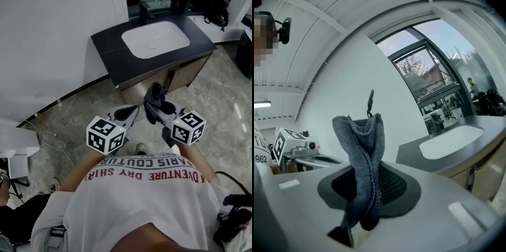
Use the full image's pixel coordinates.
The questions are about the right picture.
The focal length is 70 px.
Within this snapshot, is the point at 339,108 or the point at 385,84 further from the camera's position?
the point at 339,108

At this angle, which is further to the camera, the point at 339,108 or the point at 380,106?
the point at 339,108

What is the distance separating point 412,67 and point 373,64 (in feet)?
1.99

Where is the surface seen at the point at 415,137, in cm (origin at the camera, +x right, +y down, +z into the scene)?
(38.1, 12.3, 75.8)

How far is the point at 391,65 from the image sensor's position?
2.406 feet

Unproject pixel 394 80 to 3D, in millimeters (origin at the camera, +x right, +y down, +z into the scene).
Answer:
(177, -513, 751)

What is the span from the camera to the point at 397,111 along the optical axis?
795 millimetres

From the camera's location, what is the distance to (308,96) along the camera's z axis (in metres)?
1.50

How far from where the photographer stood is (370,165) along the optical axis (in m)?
0.08

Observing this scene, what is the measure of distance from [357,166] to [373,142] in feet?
0.11

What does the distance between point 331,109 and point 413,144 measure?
4.602 ft

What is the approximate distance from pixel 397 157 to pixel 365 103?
72.9 cm

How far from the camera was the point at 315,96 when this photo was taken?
134.6 cm

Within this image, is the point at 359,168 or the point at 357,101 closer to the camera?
the point at 359,168

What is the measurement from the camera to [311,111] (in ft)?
4.91

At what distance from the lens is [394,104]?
793 millimetres

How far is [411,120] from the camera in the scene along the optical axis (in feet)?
2.48
